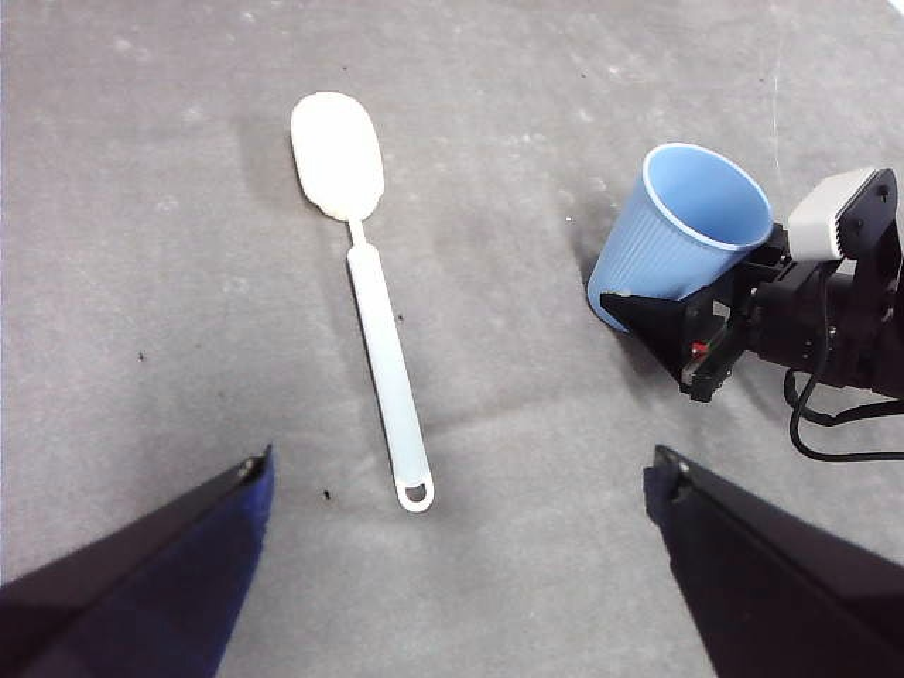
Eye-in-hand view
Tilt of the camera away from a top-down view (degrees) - 36 deg
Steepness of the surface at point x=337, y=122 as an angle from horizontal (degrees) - 8 deg
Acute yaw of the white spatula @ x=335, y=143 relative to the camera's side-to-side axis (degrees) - 71 deg
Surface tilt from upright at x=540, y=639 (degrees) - 90 deg
